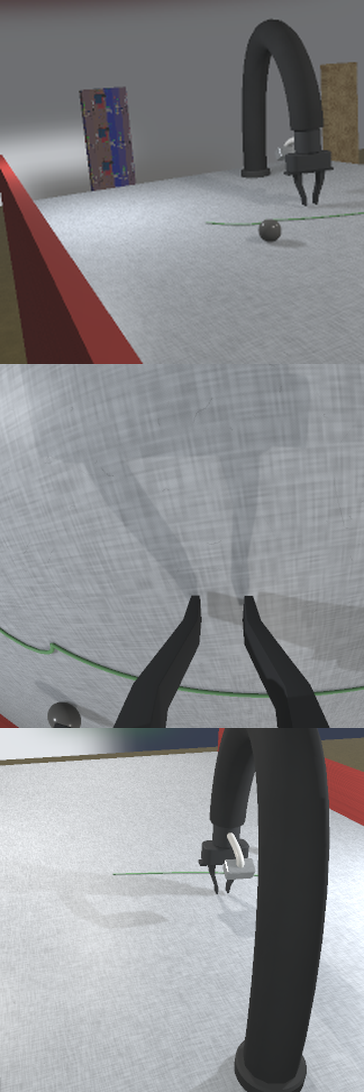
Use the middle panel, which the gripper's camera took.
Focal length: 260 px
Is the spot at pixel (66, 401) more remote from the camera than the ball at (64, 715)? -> No
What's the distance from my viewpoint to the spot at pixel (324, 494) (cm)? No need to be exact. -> About 9 cm
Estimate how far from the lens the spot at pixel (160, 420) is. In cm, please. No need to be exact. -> About 9 cm
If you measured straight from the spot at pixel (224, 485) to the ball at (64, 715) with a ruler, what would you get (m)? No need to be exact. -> About 0.28 m
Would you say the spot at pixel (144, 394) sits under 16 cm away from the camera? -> Yes
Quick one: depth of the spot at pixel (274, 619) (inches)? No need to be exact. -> About 5 in
